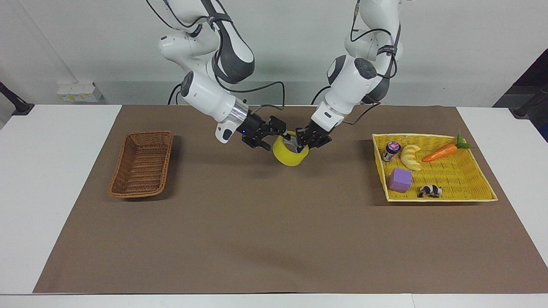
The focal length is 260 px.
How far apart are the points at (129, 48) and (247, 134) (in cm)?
138.6
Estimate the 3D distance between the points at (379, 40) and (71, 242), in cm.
116.4
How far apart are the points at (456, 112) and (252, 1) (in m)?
1.201
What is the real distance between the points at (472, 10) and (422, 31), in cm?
27.1
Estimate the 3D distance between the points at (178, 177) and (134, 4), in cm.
110.5
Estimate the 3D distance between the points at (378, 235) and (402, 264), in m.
0.109
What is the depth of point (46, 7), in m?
1.464
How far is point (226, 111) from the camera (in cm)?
70.1
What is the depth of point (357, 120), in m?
1.198
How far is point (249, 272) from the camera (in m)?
0.804
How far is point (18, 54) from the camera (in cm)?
169.6
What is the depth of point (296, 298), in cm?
77.2
